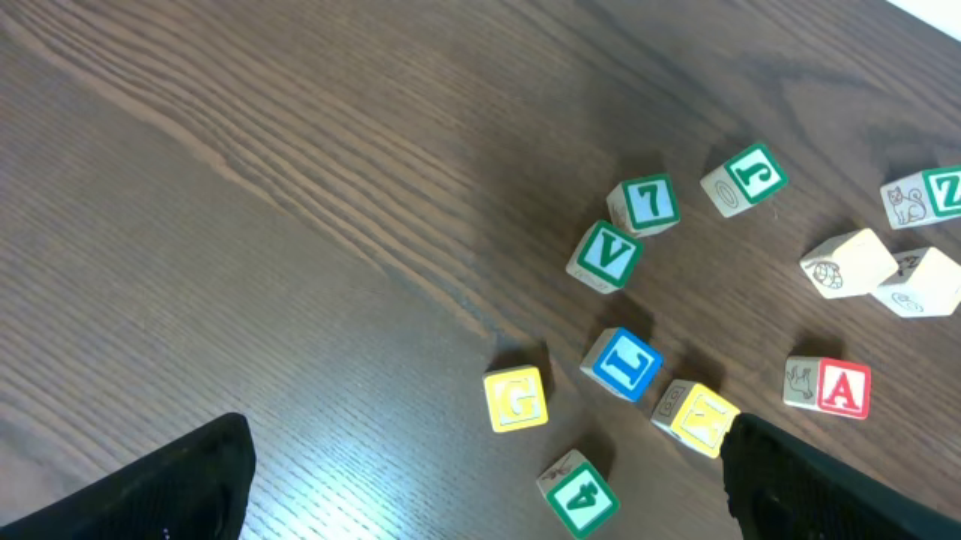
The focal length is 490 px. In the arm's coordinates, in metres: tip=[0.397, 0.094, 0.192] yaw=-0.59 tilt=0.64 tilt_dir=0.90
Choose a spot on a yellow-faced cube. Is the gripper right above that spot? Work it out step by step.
Yellow-faced cube: pixel (512, 384)
Going straight down, the gripper lands at: (461, 385)
Offset right in the image ≈ 0.027 m
Offset up in the image ≈ 0.003 m
Image right, in the arm's axes = (cos(yaw), sin(yaw)) = (cos(-0.59), sin(-0.59)) = (0.831, -0.556)
Image up, in the arm's axes = (-sin(yaw), cos(yaw)) = (0.556, 0.831)
Move = offset right * image right + offset up * image up = 0.027 * (0.831, -0.556) + 0.003 * (0.556, 0.831) = (0.024, -0.013) m
Goal = tip + move = (0.397, 0.094) + (0.024, -0.013) = (0.421, 0.081) m
Length of the move = sqrt(0.024^2 + (-0.013)^2) = 0.027 m
Lined up (within 0.02 m)? 0.027 >= 0.02, so no
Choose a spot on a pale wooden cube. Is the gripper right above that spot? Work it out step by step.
Pale wooden cube: pixel (919, 293)
Going straight down, the gripper lands at: (461, 385)
Offset right in the image ≈ 0.264 m
Offset up in the image ≈ 0.057 m
Image right, in the arm's axes = (cos(yaw), sin(yaw)) = (cos(-0.59), sin(-0.59)) = (0.831, -0.556)
Image up, in the arm's axes = (-sin(yaw), cos(yaw)) = (0.556, 0.831)
Move = offset right * image right + offset up * image up = 0.264 * (0.831, -0.556) + 0.057 * (0.556, 0.831) = (0.251, -0.099) m
Goal = tip + move = (0.397, 0.094) + (0.251, -0.099) = (0.648, -0.005) m
Length of the move = sqrt(0.251^2 + (-0.099)^2) = 0.270 m
Lined up (within 0.02 m)? 0.270 >= 0.02, so no
